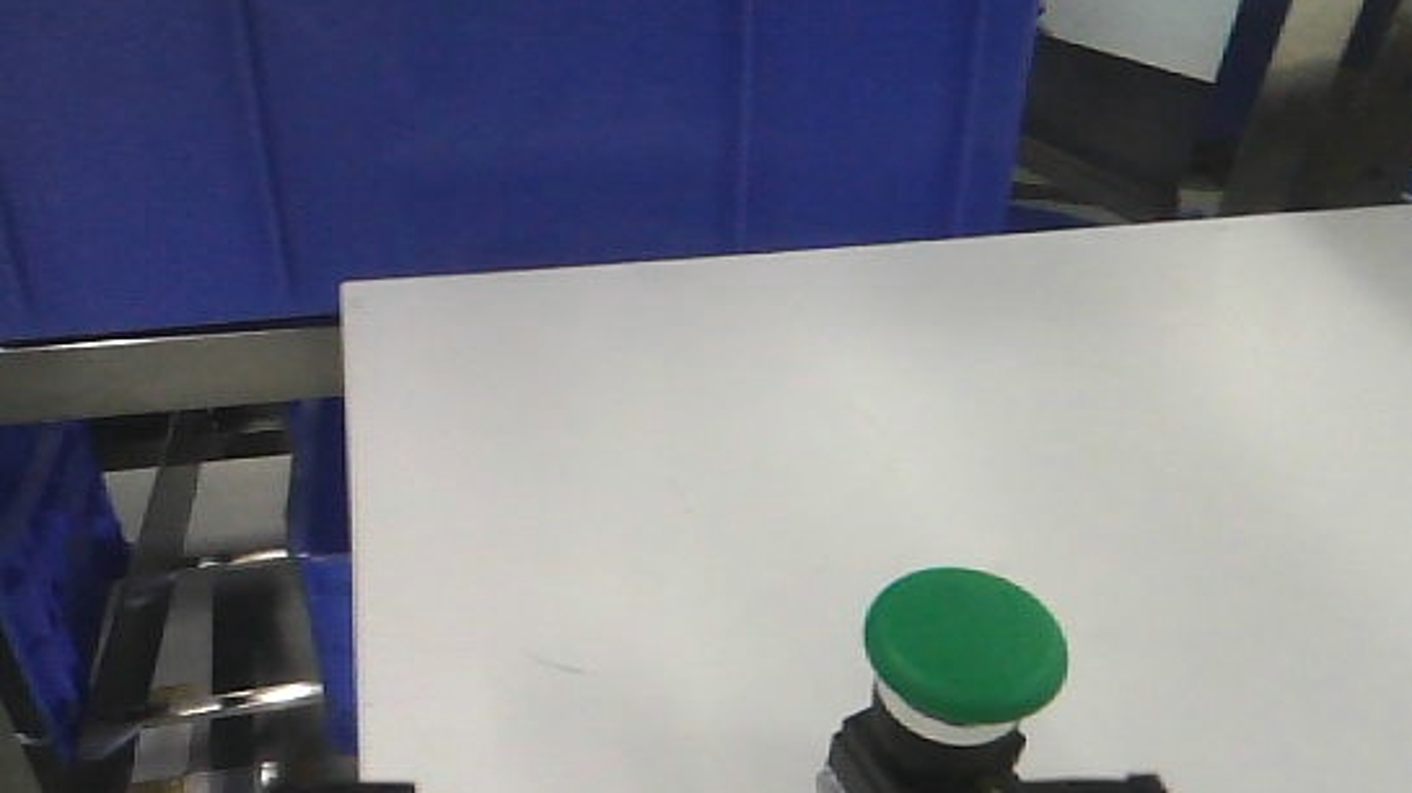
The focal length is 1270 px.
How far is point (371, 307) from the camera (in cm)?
44.7
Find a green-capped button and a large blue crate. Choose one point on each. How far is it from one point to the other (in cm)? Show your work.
Green-capped button: pixel (962, 641), depth ≈ 23.6 cm
Large blue crate: pixel (161, 149), depth ≈ 48.3 cm
Gap in the image plane ≈ 30.3 cm
Depth gap = 48.3 - 23.6 = 24.7 cm
Distance = √(gap in the image plane² + depth gap²) = √(30.3² + 24.7²) = 39.1 cm
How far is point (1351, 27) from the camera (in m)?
0.580
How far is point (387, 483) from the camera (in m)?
0.379
